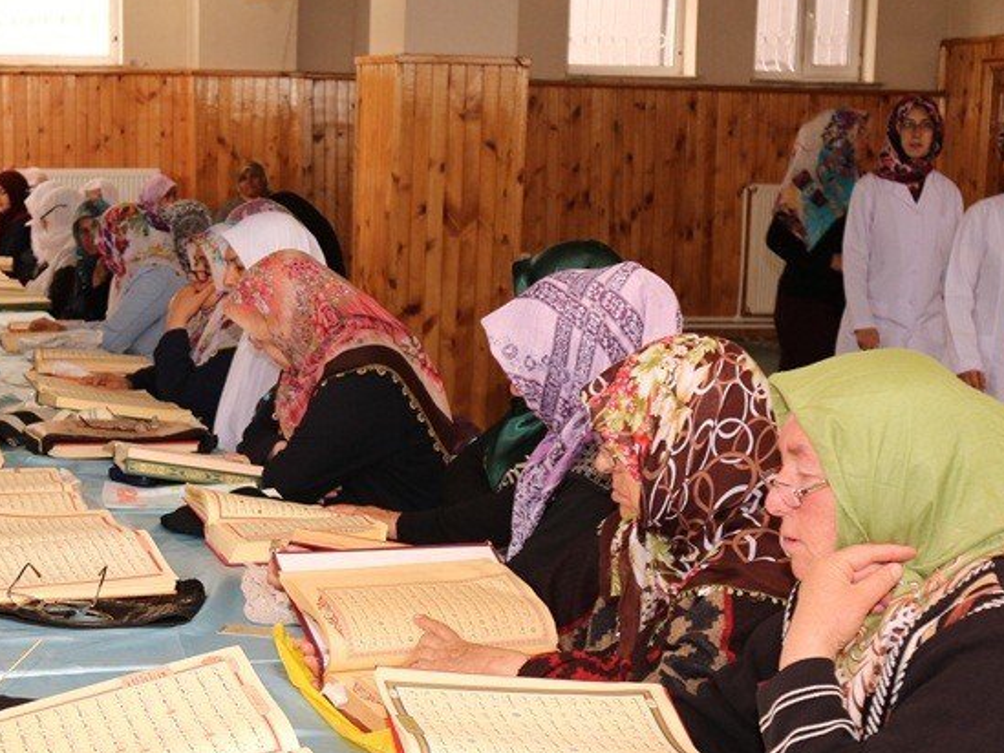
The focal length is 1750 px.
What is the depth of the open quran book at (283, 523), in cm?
330.9
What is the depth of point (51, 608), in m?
2.781
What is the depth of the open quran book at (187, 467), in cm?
398.4
